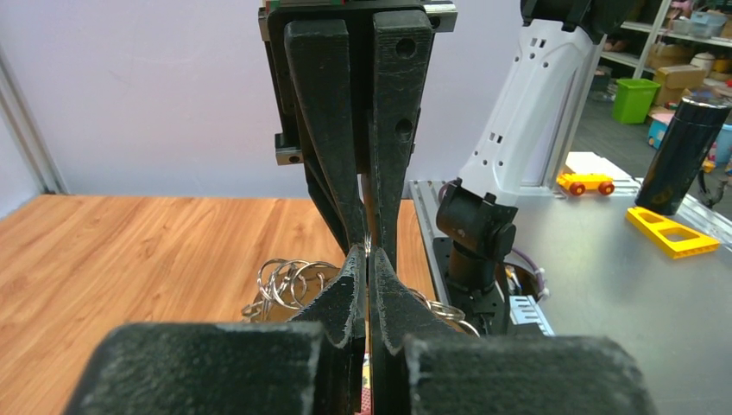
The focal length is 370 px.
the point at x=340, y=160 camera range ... 158mm
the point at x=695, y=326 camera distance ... 471mm
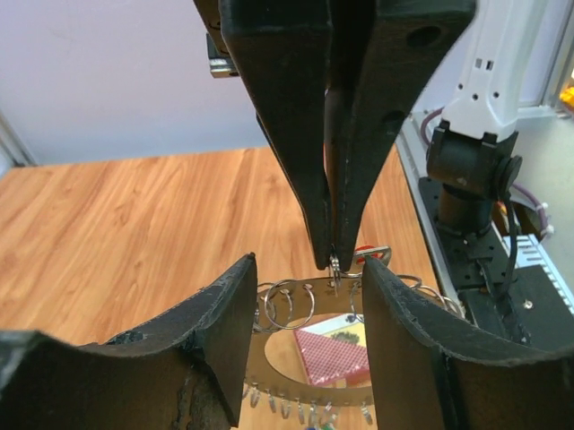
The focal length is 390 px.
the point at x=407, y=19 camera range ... 78mm
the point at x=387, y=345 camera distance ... 98mm
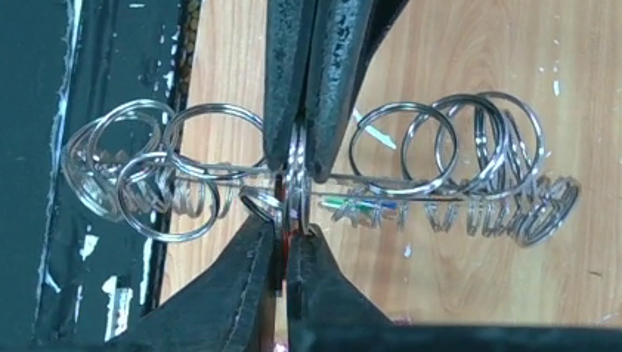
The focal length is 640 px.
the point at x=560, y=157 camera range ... 356mm
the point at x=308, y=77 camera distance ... 106mm
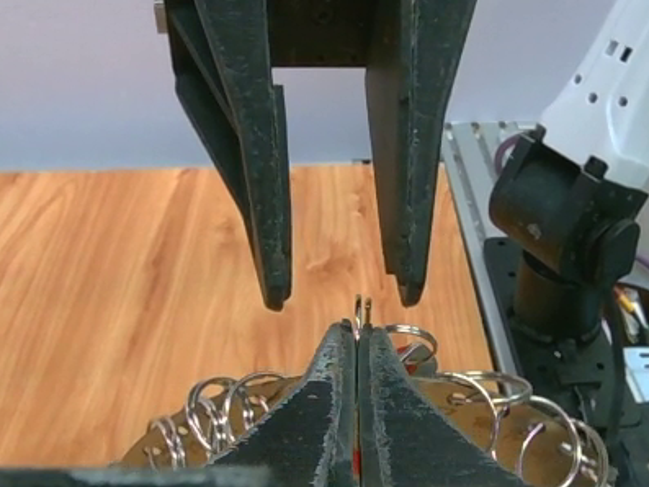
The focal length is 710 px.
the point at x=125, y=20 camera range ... 699mm
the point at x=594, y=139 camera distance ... 404mm
